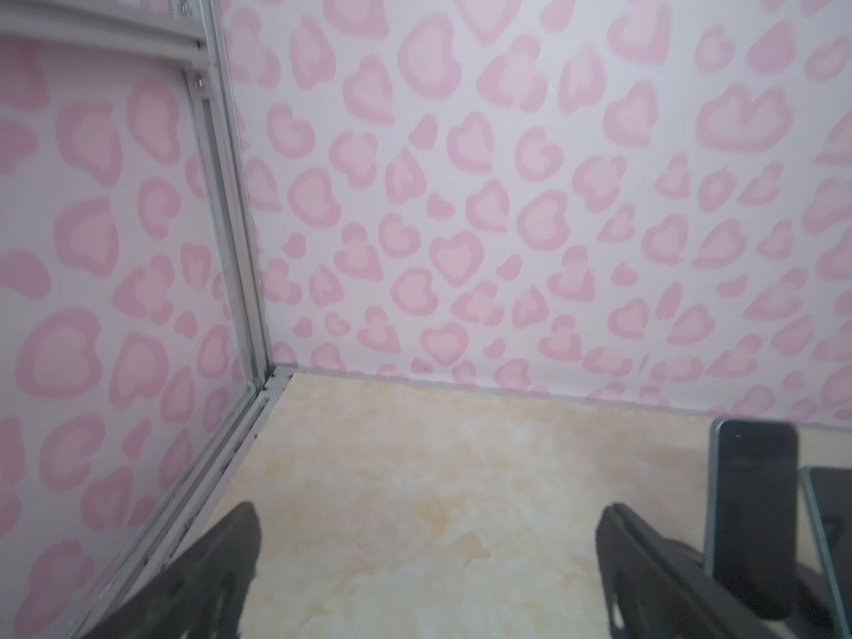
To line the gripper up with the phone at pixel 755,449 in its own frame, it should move 0.267 meters right and 0.128 meters down.
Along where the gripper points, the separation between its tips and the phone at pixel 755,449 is 0.148 meters.
